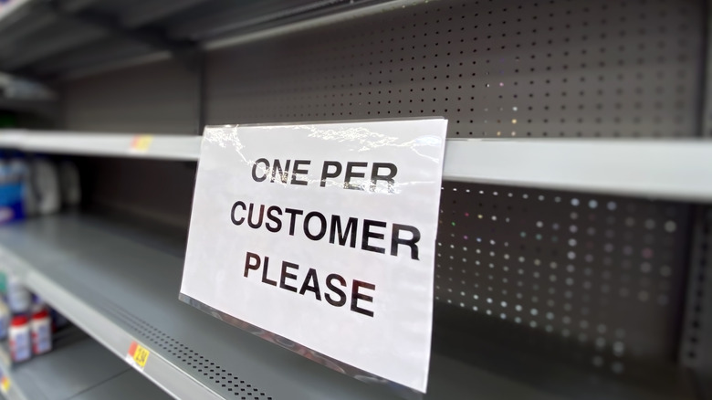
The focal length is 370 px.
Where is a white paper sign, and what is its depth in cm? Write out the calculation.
Location: (323, 236)
Edges: (203, 152), (430, 313)
Apparent span = √((430 - 203)² + (313 - 152)²) = 278 px
Actual span ≈ 28.2 cm
Distance from the camera = focal length × actual span / apparent span = 370 × 28.2 / 278 = 37.5 cm
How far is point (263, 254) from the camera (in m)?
0.415
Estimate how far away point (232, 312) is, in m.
0.424
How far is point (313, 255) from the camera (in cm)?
38.5
